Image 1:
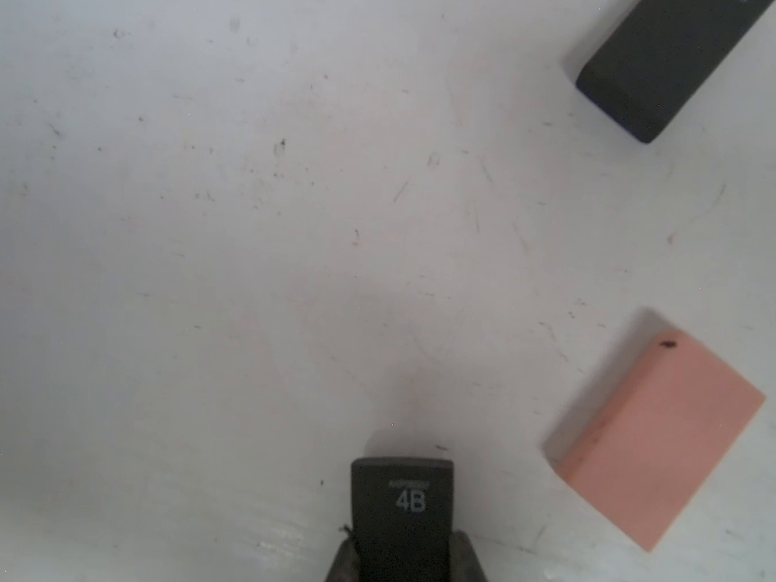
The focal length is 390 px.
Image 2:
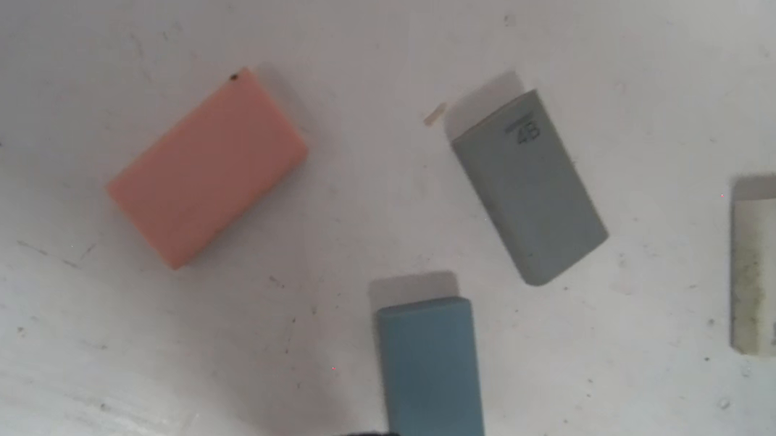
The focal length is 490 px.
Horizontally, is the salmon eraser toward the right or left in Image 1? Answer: right
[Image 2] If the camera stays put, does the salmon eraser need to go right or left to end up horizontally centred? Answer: right
